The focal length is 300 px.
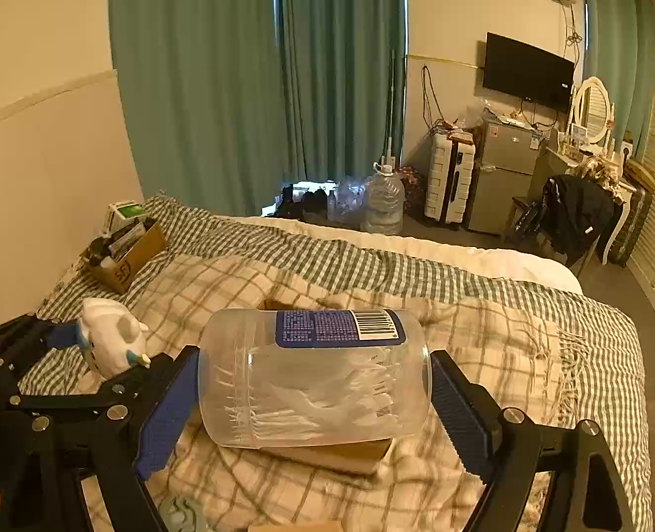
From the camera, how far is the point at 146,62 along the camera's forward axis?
808 millimetres

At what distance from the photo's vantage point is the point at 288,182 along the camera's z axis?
8.164 feet

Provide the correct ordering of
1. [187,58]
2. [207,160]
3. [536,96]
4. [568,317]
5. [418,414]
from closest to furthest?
[418,414] → [568,317] → [187,58] → [207,160] → [536,96]

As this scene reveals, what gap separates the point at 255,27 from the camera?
1464 mm

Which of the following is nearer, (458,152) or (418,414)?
(418,414)

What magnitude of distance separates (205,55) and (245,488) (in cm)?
162.2

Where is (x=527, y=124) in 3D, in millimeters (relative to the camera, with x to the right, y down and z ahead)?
(1377, -958, 1586)

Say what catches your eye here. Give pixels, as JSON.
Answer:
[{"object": "clear plastic jar", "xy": [317, 375]}]

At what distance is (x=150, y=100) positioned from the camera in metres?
0.90

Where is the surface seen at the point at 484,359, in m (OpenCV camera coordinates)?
(0.251, 0.149, 0.424)

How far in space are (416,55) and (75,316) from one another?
2.39 m

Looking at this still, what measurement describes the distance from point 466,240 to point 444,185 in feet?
1.30

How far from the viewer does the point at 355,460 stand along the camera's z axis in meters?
0.28

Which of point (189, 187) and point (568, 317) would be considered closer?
point (568, 317)

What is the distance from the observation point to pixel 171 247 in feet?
2.45

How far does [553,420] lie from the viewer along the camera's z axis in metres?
0.34

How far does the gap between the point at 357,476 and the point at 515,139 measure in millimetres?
2033

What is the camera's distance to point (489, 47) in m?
1.47
